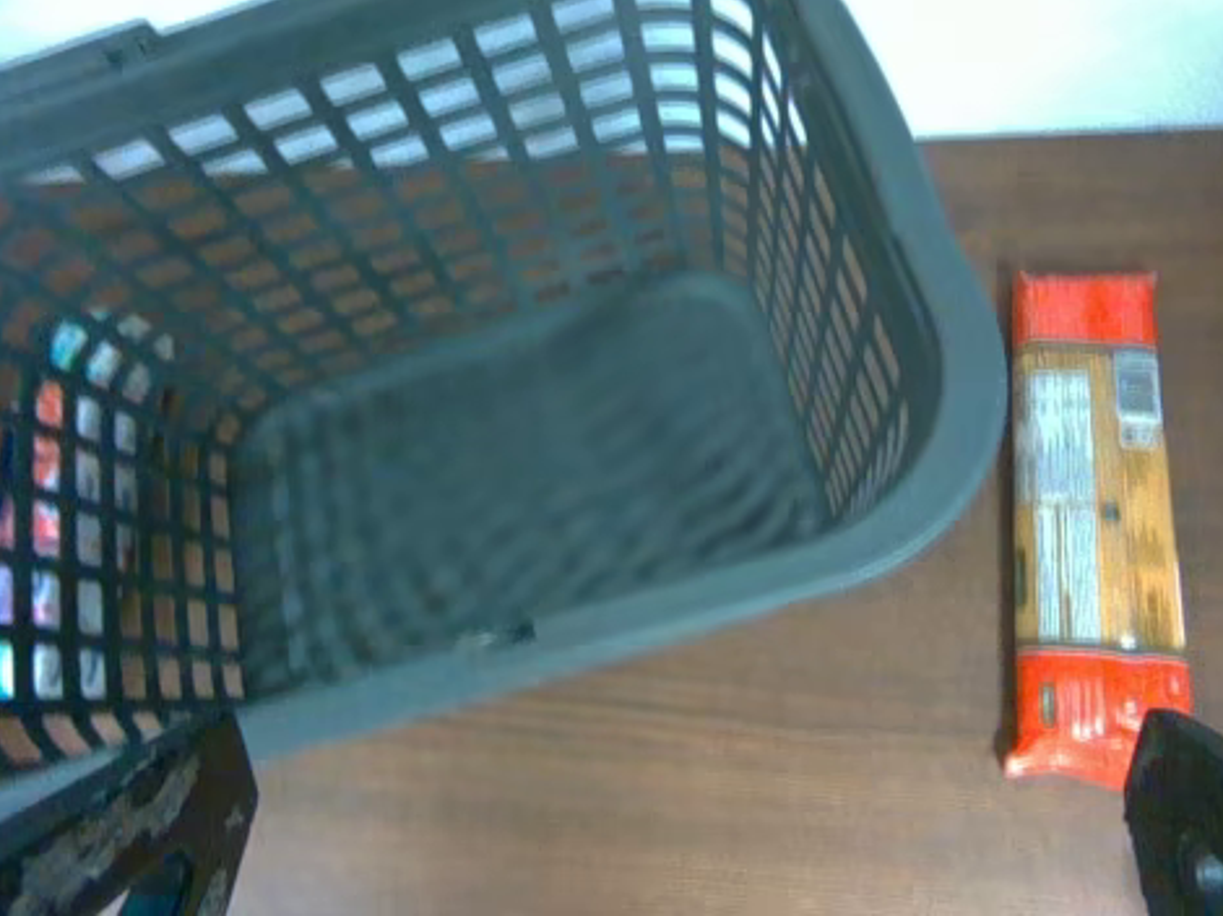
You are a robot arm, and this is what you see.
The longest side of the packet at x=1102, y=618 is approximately 29.5 centimeters.
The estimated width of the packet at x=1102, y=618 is 8.5 centimeters.
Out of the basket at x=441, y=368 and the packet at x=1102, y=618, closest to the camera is the packet.
